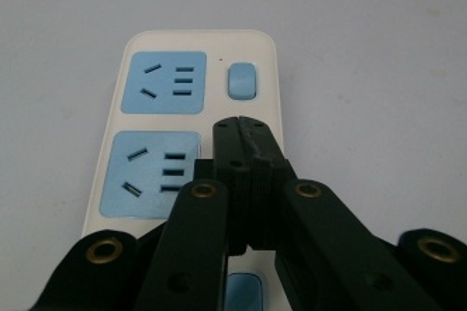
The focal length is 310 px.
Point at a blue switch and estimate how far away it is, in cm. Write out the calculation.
Position in the image: (242, 69)
Edge pixels: (228, 80), (255, 80)
Apparent span = 255 - 228 = 27 px
Physical span ≈ 1.1 cm
Depth = focal length * physical span / apparent span = 310 * 1.1 / 27 = 12.6 cm
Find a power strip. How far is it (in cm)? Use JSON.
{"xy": [199, 78], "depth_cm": 13.3}
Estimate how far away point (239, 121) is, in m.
0.102
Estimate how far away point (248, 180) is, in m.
0.078
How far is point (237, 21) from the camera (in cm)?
18.5
